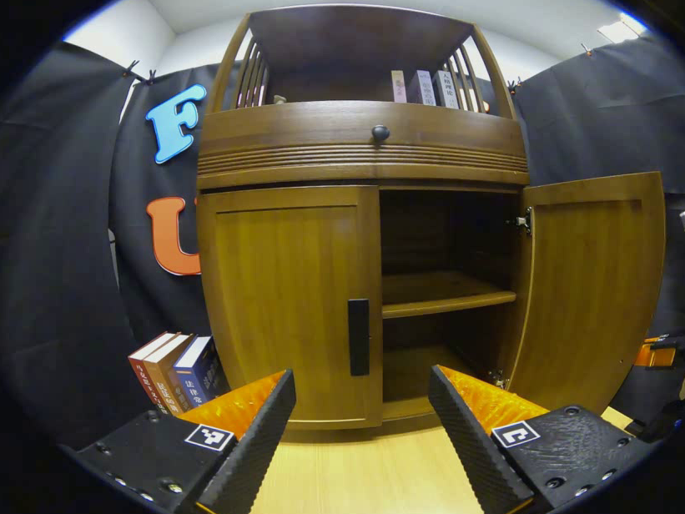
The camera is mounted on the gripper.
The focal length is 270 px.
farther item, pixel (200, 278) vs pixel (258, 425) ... pixel (200, 278)
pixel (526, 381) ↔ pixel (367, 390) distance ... 30.7 cm
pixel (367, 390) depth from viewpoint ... 41.7 cm
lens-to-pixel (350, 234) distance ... 37.3 cm
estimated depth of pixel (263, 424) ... 8.9 cm
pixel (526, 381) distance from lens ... 36.3 cm
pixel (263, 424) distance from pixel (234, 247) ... 31.7 cm
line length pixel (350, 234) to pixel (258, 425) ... 31.4 cm
